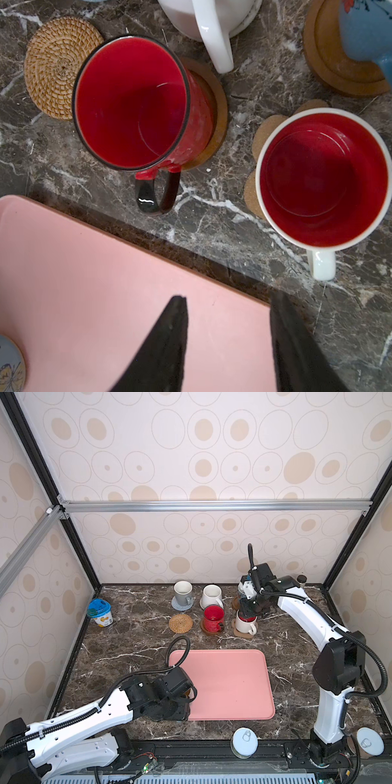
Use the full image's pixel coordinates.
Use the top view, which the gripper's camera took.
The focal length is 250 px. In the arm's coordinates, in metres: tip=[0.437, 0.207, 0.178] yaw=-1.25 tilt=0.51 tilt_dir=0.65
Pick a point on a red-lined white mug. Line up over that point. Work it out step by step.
Red-lined white mug: pixel (324, 178)
Spot straight below the gripper: (256, 219)
Gap right in the image ≈ 0.064 m
Gap up in the image ≈ 0.040 m
Image right, in the arm's axes = (cos(yaw), sin(yaw)) = (cos(-1.25), sin(-1.25)) = (0.315, -0.949)
Image up, in the arm's axes = (-sin(yaw), cos(yaw)) = (0.949, 0.315)
Move = gap right × image right + gap up × image up = 0.064 × (0.315, -0.949) + 0.040 × (0.949, 0.315) = (0.058, -0.048) m
Target = tip + move = (0.437, 0.207) + (0.058, -0.048) = (0.495, 0.159) m
Length of the move = √(0.058² + (-0.048)²) = 0.075 m
Lined up to begin with (within 0.02 m)? 0.075 ≥ 0.02, so no
